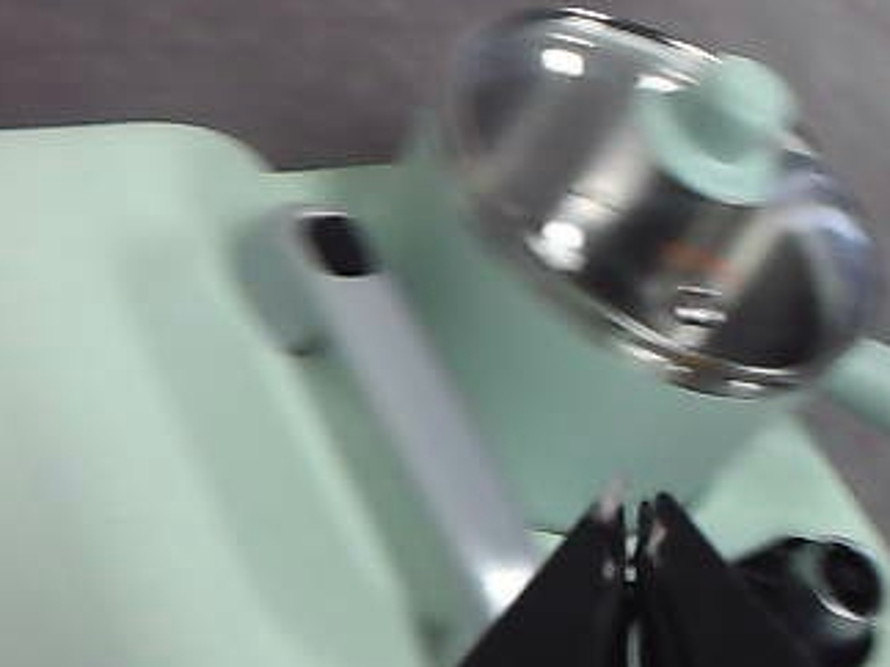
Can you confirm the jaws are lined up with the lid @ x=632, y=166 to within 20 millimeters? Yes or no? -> No
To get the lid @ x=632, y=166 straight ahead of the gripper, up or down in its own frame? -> Down
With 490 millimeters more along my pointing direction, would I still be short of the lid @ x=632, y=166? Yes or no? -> No
